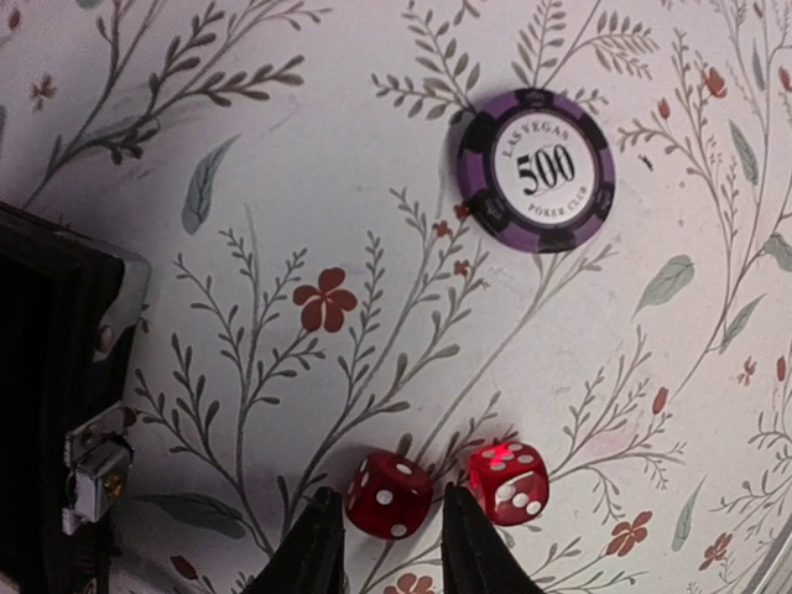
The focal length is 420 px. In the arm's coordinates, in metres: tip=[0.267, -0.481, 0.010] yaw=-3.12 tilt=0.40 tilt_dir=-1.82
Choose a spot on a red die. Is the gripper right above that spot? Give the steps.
Red die: at (510, 485)
Spot straight below the gripper: (394, 504)
Offset right in the image ≈ 0.025 m
Offset up in the image ≈ 0.008 m
Image right, in the arm's axes = (cos(yaw), sin(yaw)) = (cos(-3.12), sin(-3.12)) = (-1.000, -0.022)
Image up, in the arm's axes = (-sin(yaw), cos(yaw)) = (0.022, -1.000)
Move = offset right × image right + offset up × image up = 0.025 × (-1.000, -0.022) + 0.008 × (0.022, -1.000) = (-0.025, -0.009) m
New position = tip + move = (0.267, -0.481) + (-0.025, -0.009) = (0.242, -0.490) m
Distance to move = √((-0.025)² + (-0.009)²) = 0.027 m
Lined up (within 0.02 m)? 0.027 ≥ 0.02, so no
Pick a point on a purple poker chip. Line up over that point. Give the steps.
Purple poker chip: at (535, 166)
Spot straight below the gripper: (394, 504)
Offset right in the image ≈ 0.032 m
Offset up in the image ≈ 0.079 m
Image right, in the arm's axes = (cos(yaw), sin(yaw)) = (cos(-3.12), sin(-3.12)) = (-1.000, -0.022)
Image up, in the arm's axes = (-sin(yaw), cos(yaw)) = (0.022, -1.000)
Move = offset right × image right + offset up × image up = 0.032 × (-1.000, -0.022) + 0.079 × (0.022, -1.000) = (-0.030, -0.080) m
New position = tip + move = (0.267, -0.481) + (-0.030, -0.080) = (0.237, -0.561) m
Distance to move = √((-0.030)² + (-0.080)²) = 0.085 m
Lined up to begin with (within 0.02 m)? 0.085 ≥ 0.02, so no
